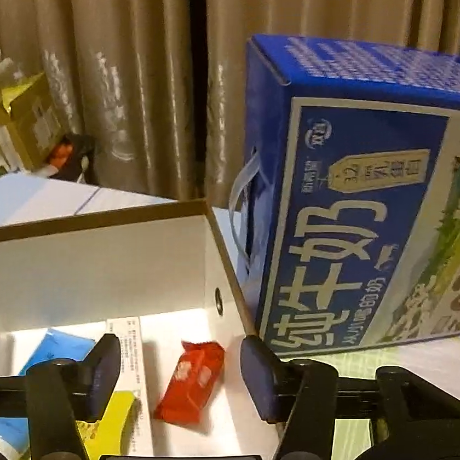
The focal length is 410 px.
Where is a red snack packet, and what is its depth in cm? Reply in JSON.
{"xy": [197, 369], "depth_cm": 27.8}
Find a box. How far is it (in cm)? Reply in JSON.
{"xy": [417, 189], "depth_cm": 20.0}
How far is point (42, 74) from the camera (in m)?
0.94
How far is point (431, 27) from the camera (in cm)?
80.3
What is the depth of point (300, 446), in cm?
6.2
